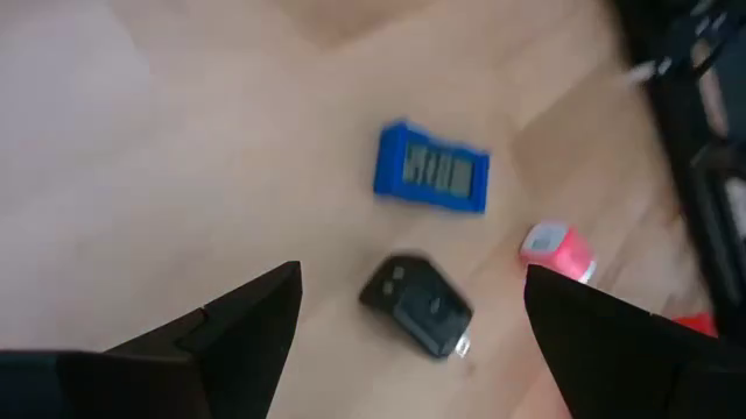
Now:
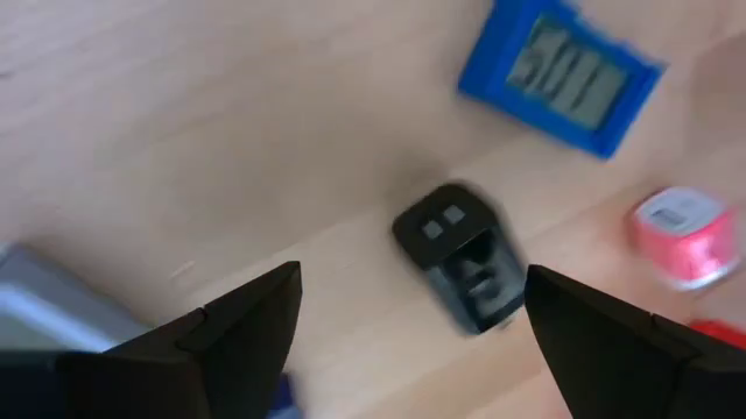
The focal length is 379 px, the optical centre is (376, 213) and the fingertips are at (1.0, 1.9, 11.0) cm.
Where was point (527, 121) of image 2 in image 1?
[424, 200]
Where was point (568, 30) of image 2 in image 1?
[426, 145]
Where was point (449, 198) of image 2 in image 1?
[393, 263]
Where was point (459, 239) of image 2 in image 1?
[408, 286]
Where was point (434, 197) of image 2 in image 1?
[384, 266]
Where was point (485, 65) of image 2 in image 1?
[387, 174]
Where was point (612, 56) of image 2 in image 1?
[458, 154]
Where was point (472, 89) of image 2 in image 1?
[383, 189]
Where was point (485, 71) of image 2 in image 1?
[388, 177]
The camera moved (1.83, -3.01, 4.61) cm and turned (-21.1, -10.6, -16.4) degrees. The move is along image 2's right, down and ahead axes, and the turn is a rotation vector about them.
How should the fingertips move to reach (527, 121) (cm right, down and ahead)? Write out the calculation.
Match in image 1: (424, 200)
Lens distortion: small
Corrected for the turn = (424, 200) rotated by (21.1, 10.6, 16.4) degrees = (528, 77)
Parallax in y = 77 − 121 = -44 px
Pixels from centre = 77 − 213 = -136 px
Depth = (focal length × move down − pixels from centre × move ahead) ÷ parallax = (379 × (-3.01) − (-136) × 4.61) ÷ (-44) = (-1140.79 − (-626.96)) ÷ (-44) = -513.83 ÷ (-44) = 11.7 cm
Right of the camera = (x − centre x) × depth ÷ focal length = (527 − 376) × 11.7 ÷ 379 = 4.7 cm
Down from the camera = (y − centre y) × depth ÷ focal length = (121 − 213) × 11.7 ÷ 379 = -2.8 cm
From the fingertips = (right, down, depth) − fingertips = (4.7, -2.8, 11.7) − (1.0, 1.9, 11.0) = (3.7, -4.7, 0.7) cm
Between the fingers? no
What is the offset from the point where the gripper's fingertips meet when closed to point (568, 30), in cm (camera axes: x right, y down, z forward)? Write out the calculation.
Match in image 1: (426, 145)
Lens distortion: small
Corrected for the turn = (426, 145) rotated by (21.1, 10.6, 16.4) degrees = (557, 10)
Parallax in y = 10 − 30 = -20 px
Pixels from centre = 10 − 213 = -203 px
Depth = (focal length × move down − pixels from centre × move ahead) ÷ parallax = (379 × (-3.01) − (-203) × 4.61) ÷ (-20) = (-1140.79 − (-935.83)) ÷ (-20) = -204.96 ÷ (-20) = 10.2 cm
Right of the camera = (x − centre x) × depth ÷ focal length = (568 − 376) × 10.2 ÷ 379 = 5.2 cm
Down from the camera = (y − centre y) × depth ÷ focal length = (30 − 213) × 10.2 ÷ 379 = -4.9 cm
From the fingertips = (right, down, depth) − fingertips = (5.2, -4.9, 10.2) − (1.0, 1.9, 11.0) = (4.2, -6.8, -0.8) cm
Between the fingers? no
